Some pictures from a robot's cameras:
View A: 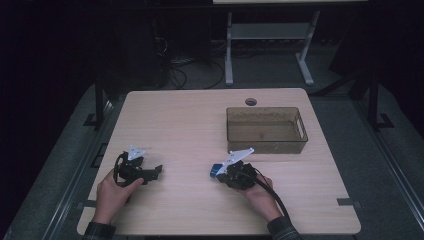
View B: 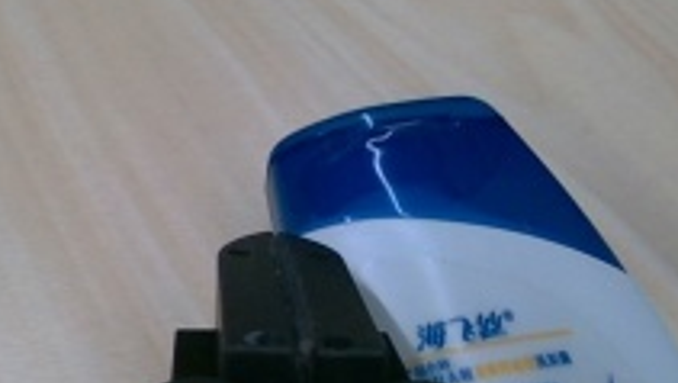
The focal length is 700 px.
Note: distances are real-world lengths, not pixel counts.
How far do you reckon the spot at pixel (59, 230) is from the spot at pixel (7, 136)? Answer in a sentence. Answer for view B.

It comes to 1 inch.

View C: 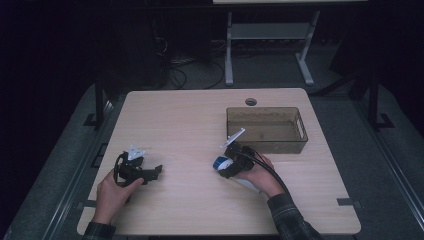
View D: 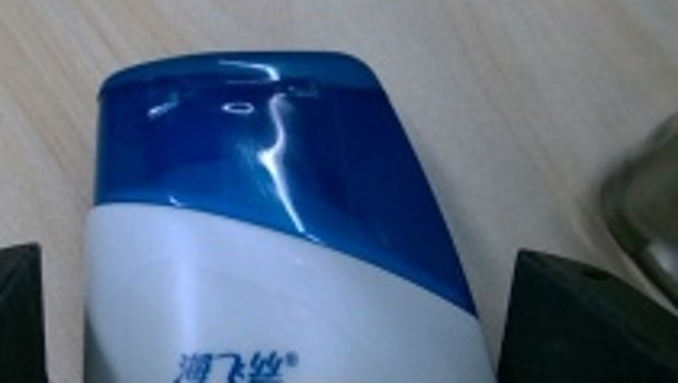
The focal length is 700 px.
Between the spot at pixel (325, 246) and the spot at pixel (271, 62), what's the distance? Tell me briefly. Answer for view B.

~3 inches

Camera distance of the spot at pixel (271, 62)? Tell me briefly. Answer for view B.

Roughly 7 inches.

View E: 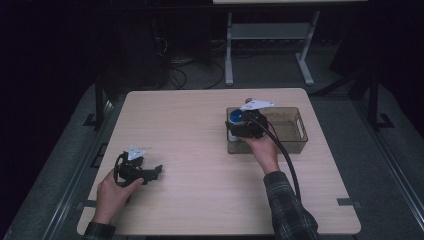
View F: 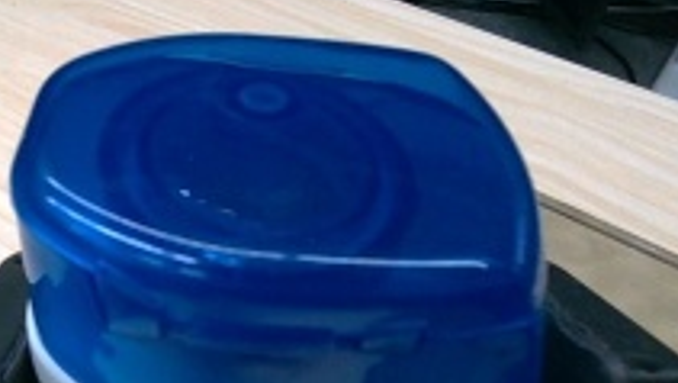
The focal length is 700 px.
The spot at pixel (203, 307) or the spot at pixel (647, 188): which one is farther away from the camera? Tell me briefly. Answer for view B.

Farther: the spot at pixel (647, 188)

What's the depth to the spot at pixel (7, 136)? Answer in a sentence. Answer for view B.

It's roughly 6 inches from the lens.

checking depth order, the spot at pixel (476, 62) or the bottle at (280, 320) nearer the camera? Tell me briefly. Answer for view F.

Closer: the bottle at (280, 320)

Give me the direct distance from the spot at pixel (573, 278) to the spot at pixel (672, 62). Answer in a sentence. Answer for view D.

It's about 3 inches.

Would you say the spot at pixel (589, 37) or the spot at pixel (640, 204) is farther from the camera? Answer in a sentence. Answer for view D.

The spot at pixel (589, 37), it's more distant.

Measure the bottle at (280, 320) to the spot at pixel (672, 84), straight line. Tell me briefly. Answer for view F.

Roughly 63 inches.

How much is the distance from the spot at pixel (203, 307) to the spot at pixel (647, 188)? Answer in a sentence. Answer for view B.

That's roughly 4 inches.

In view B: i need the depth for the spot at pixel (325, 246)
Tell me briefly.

4 inches from the camera.

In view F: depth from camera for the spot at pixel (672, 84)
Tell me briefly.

60 inches or so.

